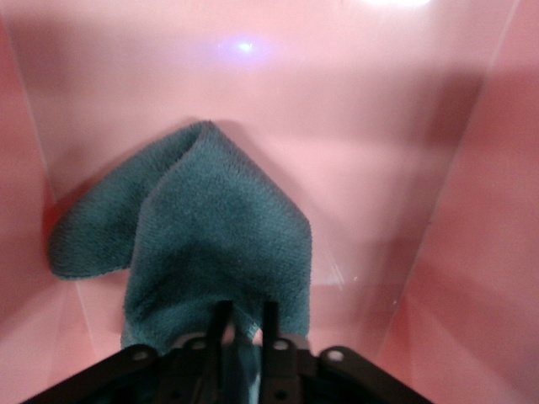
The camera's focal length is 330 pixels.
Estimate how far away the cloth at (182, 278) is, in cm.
16.1
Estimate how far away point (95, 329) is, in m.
0.225
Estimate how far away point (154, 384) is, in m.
0.105
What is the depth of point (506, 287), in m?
0.140
